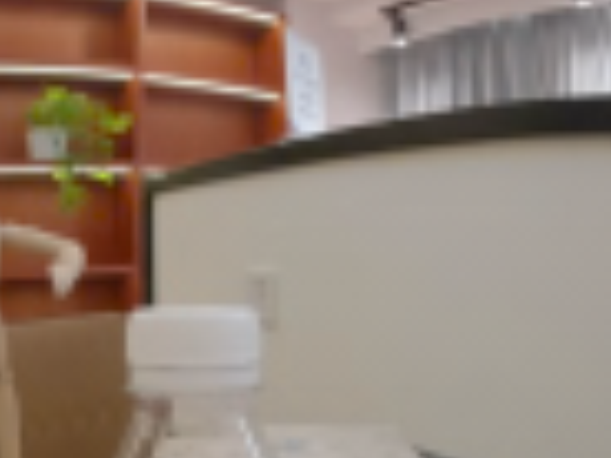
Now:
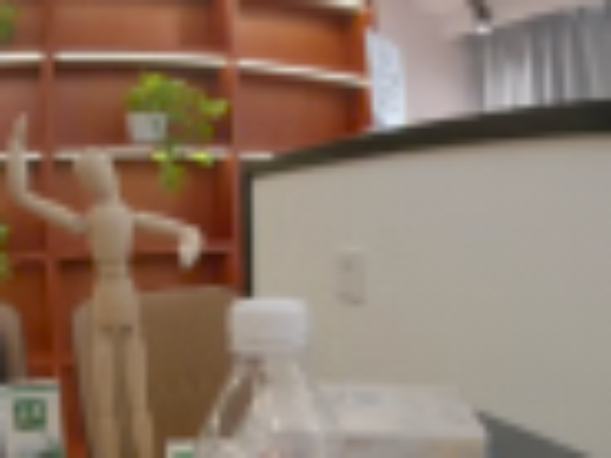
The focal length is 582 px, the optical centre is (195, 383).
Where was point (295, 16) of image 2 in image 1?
[206, 30]
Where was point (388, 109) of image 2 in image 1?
[307, 117]
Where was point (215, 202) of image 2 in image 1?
[116, 222]
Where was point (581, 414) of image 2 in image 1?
[535, 449]
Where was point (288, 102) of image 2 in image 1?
[195, 119]
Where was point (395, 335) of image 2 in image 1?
[314, 363]
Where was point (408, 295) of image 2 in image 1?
[329, 319]
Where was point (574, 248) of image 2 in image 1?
[527, 264]
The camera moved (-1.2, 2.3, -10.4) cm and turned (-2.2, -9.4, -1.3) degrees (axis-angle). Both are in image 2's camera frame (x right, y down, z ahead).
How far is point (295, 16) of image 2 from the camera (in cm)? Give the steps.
Match in image 1: (206, 30)
Lens distortion: too large to triangulate
Depth ≈ 245.3 cm
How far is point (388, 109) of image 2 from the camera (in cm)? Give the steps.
Match in image 1: (307, 117)
Lens distortion: too large to triangulate
Depth ≈ 95.4 cm
